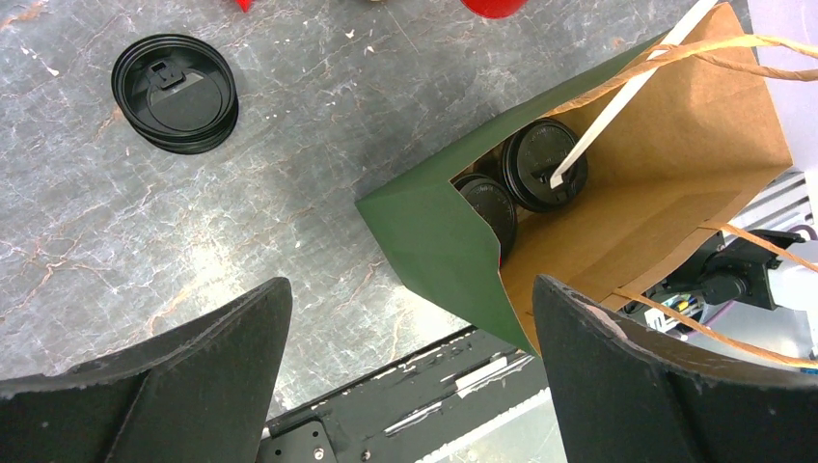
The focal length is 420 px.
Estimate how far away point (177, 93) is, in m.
0.355
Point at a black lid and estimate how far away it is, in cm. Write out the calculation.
Location: (172, 77)
Opposite edges: (127, 118), (228, 68)
Apparent span = √((228 − 127)² + (118 − 68)²) = 113 px
Physical span ≈ 9.1 cm
Distance = focal length × physical span ÷ apparent span = 420 × 9.1 ÷ 113 = 33.8 cm
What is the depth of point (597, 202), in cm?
38.0
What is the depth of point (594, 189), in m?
0.414
